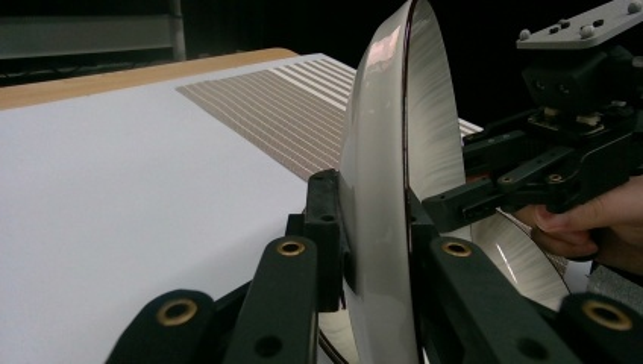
Where in the image can you see a plate? If it isn't there, say "NOT_FOUND". 379,197
